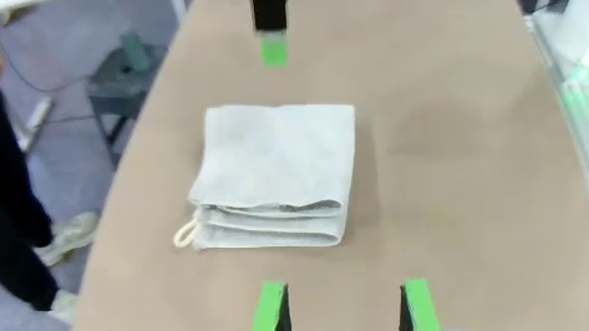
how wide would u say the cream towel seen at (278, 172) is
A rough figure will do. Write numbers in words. one hundred eighty-one millimetres
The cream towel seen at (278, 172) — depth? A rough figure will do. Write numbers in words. five hundred twenty-four millimetres
